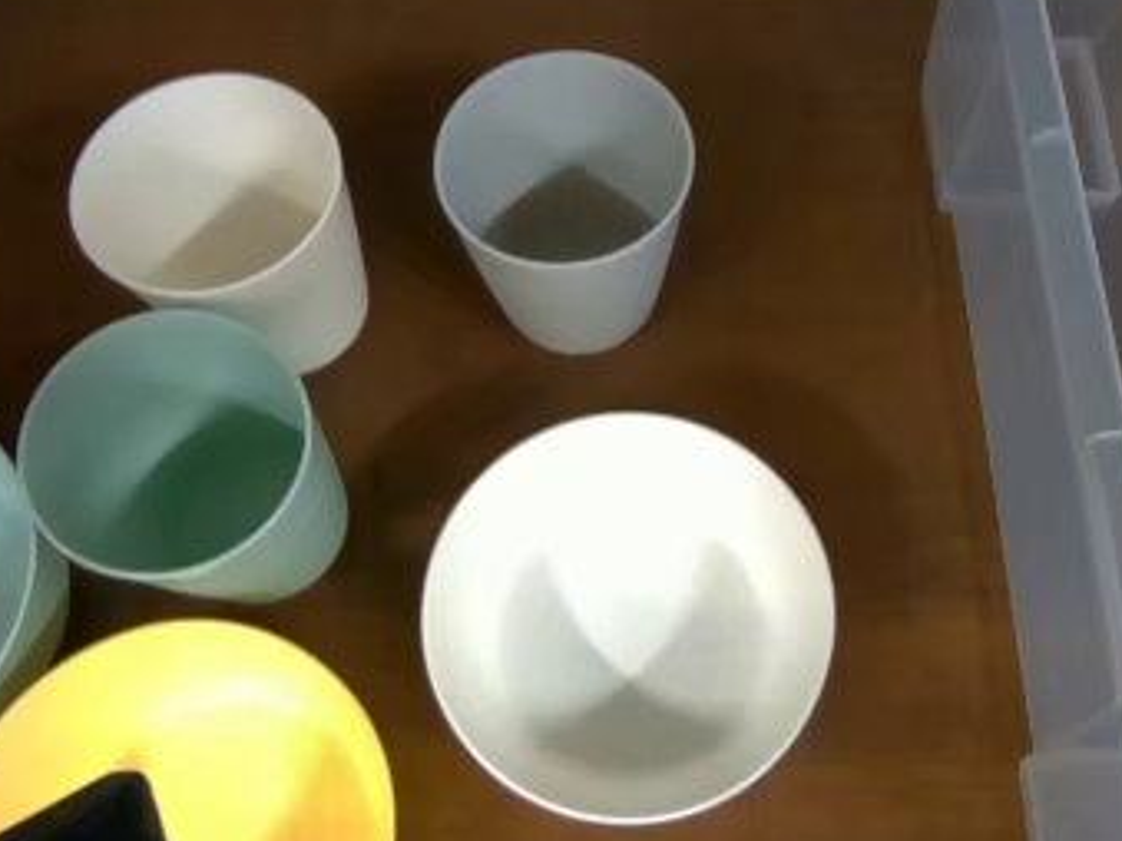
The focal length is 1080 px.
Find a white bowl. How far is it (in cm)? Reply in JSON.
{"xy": [630, 574], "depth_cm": 36.2}
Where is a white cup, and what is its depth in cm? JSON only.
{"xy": [210, 206], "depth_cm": 36.3}
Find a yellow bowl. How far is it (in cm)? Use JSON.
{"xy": [187, 703], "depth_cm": 33.3}
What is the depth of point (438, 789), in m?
0.34
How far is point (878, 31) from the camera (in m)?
0.45
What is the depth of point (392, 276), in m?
0.40
